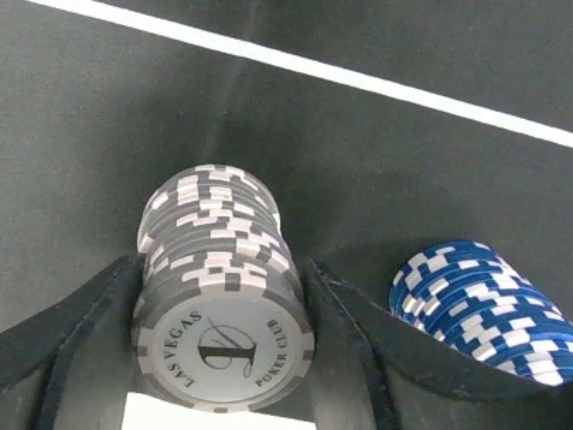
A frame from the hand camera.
### Could you tell me how far apart the spot at pixel (439,222) and the spot at pixel (572,24) really are, in millimetres? Answer in JSON.
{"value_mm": 65}

### Estimate how far the spot at pixel (504,153) lies from the spot at pixel (75,299) in the physical scene. Answer in millimetres. Answer in JSON.
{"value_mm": 127}

### Is it more than 300 mm from the camera to the spot at pixel (439,222)? Answer in JSON.
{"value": false}

### How far away does the spot at pixel (169,120) sit from the point where this was shot, in millimetres? Answer in JSON.
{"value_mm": 151}

### The spot at pixel (136,272) vs the spot at pixel (487,169): is the first one farther from the camera? Answer in JSON.
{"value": false}

